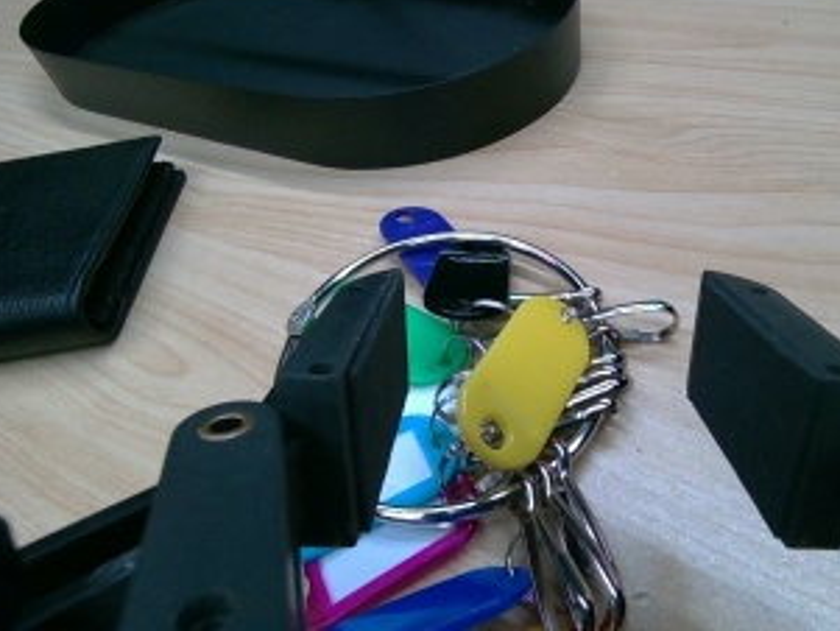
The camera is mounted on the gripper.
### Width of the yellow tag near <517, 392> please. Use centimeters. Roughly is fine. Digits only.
2

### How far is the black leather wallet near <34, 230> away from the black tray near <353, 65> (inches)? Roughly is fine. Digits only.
6

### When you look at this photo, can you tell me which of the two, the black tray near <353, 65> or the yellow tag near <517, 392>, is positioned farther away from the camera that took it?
black tray

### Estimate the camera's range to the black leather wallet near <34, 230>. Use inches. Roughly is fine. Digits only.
8

